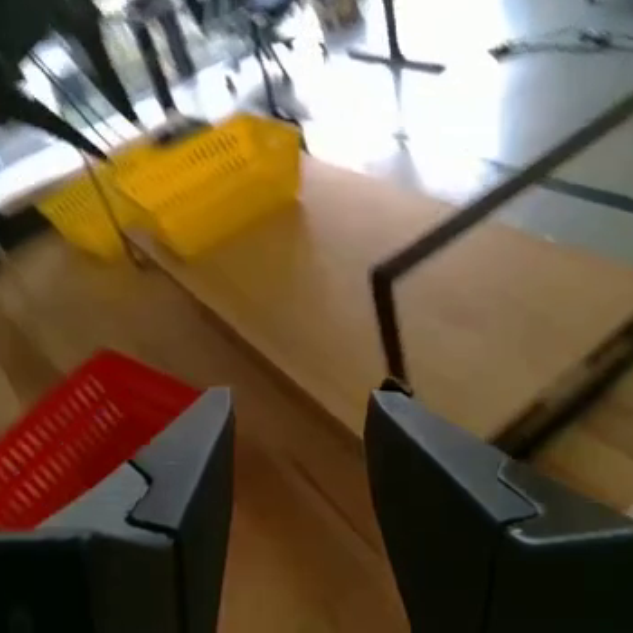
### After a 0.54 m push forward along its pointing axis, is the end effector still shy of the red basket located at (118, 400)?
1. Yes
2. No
2

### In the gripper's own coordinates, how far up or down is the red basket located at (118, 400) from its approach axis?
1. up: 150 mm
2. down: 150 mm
2

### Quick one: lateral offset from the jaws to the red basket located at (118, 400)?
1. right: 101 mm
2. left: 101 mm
2

